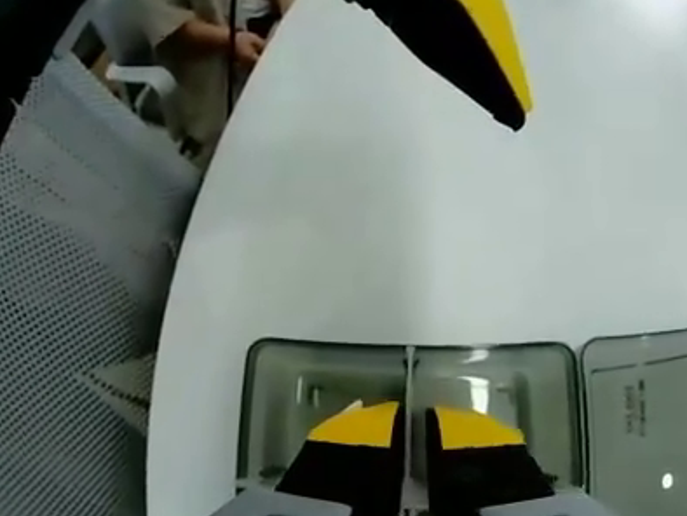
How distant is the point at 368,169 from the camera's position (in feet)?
0.697

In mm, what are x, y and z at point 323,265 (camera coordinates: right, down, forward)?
(-10, 4, 189)

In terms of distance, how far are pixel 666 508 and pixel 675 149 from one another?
24.7cm

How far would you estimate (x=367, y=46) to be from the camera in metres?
0.276

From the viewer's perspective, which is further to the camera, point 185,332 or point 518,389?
point 185,332

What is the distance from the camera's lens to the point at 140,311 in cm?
19.7

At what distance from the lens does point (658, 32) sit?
259 mm

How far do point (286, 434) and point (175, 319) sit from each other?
3.52 inches

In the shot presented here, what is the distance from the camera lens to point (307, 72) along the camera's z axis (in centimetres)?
26.9

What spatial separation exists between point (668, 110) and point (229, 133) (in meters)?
0.357

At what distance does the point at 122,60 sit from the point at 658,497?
1163mm

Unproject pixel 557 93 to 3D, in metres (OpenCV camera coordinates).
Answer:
(0.155, -0.124, 0.222)

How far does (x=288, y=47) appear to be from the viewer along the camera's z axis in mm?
295

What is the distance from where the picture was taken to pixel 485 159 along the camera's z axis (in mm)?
203

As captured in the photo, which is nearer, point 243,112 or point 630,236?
point 630,236

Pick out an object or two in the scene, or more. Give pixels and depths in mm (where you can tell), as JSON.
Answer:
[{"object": "thin clear divider", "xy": [421, 380]}, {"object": "lid", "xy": [668, 426], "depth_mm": 97}]

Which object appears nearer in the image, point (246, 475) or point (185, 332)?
point (246, 475)

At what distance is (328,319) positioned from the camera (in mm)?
175
